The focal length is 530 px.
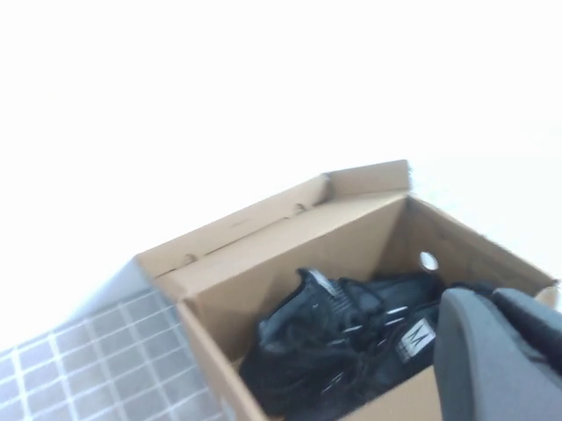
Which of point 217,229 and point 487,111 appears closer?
point 217,229

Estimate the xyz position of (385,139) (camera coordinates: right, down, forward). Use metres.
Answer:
(0.177, -0.136, 0.876)

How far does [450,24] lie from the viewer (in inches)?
32.28

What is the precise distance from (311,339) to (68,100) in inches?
14.44

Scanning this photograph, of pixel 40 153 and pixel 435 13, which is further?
pixel 435 13

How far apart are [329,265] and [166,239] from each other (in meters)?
0.238

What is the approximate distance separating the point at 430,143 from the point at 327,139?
0.231m

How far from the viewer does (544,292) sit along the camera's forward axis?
51.0 centimetres

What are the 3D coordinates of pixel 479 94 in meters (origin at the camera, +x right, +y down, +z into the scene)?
(0.352, -0.224, 0.935)

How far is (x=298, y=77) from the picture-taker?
0.724 m

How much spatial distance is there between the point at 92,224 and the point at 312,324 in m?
0.310

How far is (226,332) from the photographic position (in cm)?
61.1

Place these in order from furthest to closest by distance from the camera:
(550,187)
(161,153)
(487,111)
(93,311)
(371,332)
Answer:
(487,111), (550,187), (93,311), (161,153), (371,332)

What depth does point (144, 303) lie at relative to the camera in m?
0.743

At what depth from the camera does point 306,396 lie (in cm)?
54.5

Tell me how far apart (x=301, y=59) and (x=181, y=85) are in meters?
0.172

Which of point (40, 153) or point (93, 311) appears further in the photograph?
point (93, 311)

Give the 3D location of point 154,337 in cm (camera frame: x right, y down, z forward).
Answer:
(-16.0, 14.8, 68.9)

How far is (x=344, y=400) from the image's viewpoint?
1.736ft

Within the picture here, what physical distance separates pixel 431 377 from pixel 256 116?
417 millimetres

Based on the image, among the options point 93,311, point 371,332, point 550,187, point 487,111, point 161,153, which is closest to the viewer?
point 371,332

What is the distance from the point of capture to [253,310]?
0.615 m

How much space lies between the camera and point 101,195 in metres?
0.659
